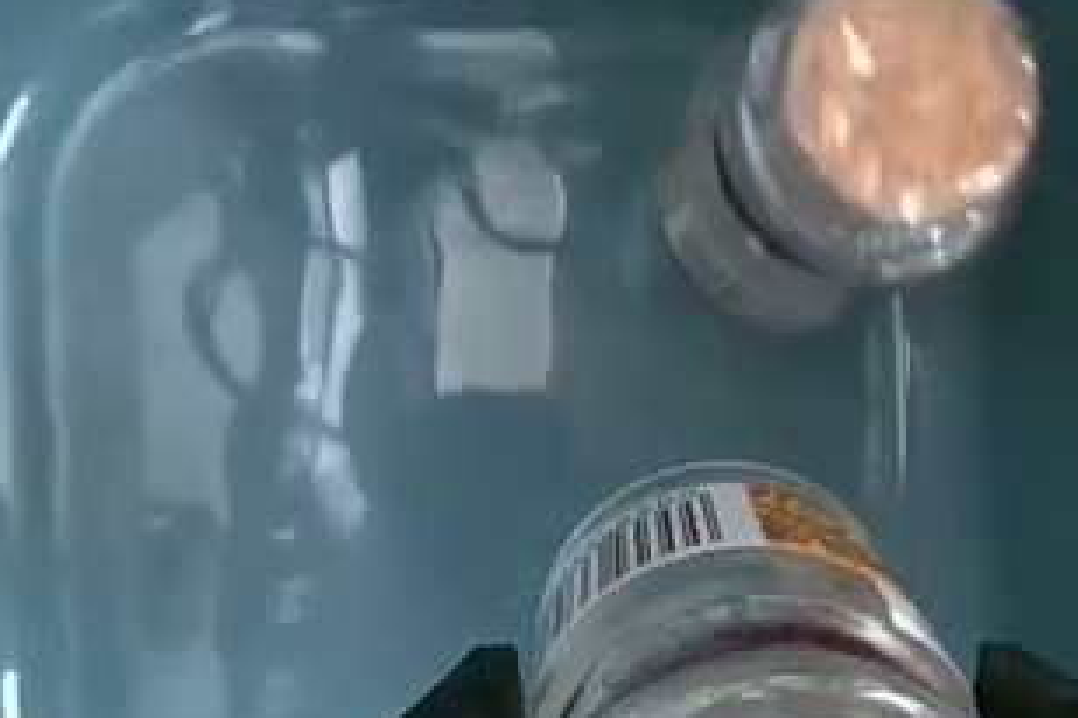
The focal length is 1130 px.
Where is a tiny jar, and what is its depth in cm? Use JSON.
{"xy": [845, 176], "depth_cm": 12.6}
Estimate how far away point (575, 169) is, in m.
0.185
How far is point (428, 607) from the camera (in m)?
0.183
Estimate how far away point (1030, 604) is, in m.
0.200
